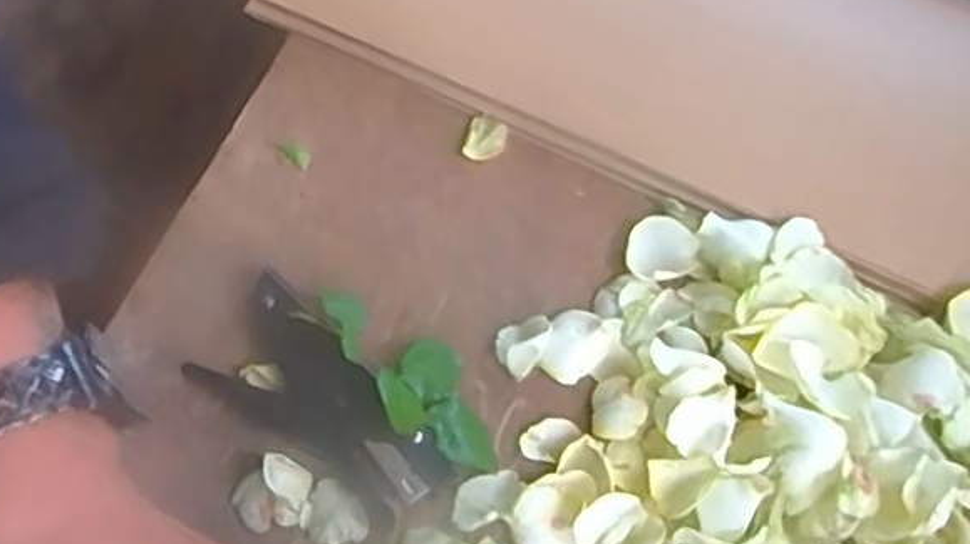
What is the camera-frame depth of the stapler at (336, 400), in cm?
52.6
